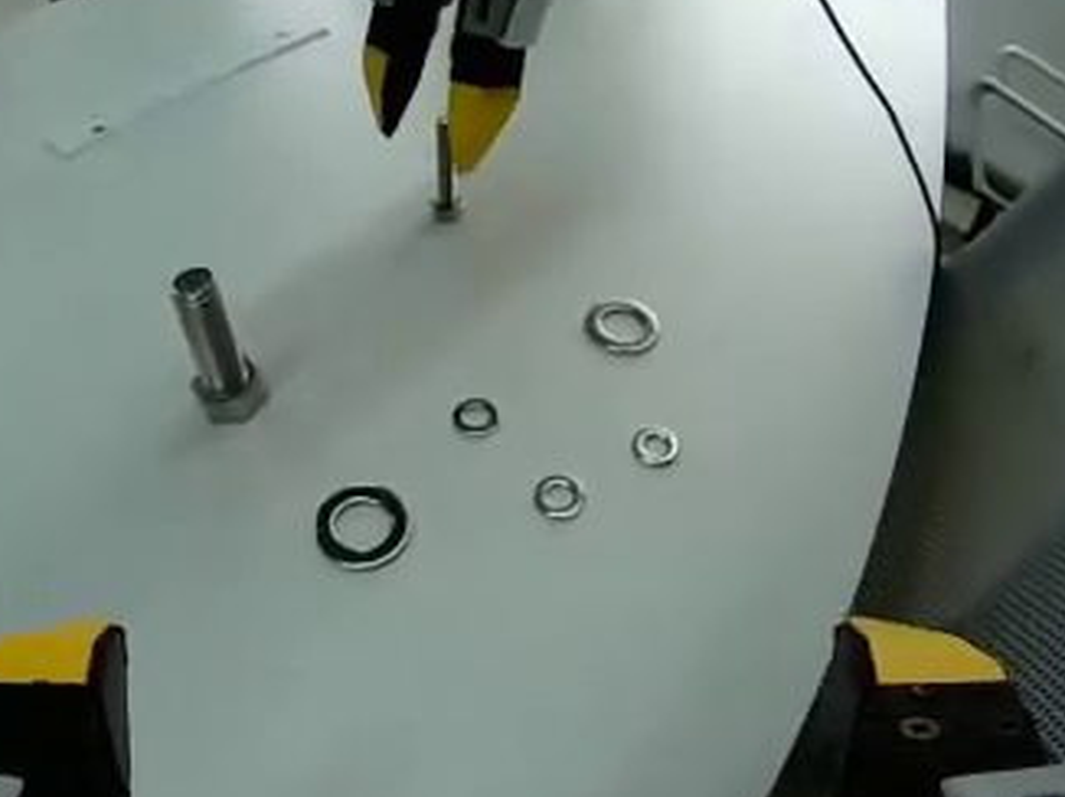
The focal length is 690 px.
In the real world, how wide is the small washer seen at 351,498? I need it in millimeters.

34mm

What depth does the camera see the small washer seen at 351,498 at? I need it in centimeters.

25.2cm

